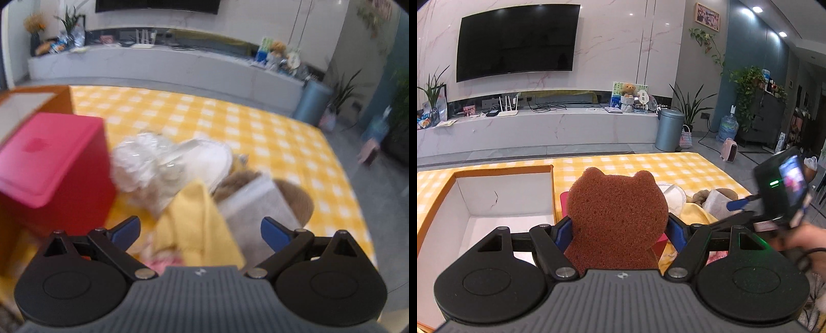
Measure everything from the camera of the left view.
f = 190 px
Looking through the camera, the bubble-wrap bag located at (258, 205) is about 0.175 metres away.
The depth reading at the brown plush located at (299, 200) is 0.174 metres.
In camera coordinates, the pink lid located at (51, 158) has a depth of 0.124 metres.
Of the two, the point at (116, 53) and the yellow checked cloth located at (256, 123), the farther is the point at (116, 53).
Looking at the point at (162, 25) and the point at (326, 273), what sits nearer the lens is the point at (326, 273).
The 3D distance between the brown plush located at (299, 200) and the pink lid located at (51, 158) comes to 0.233 metres.
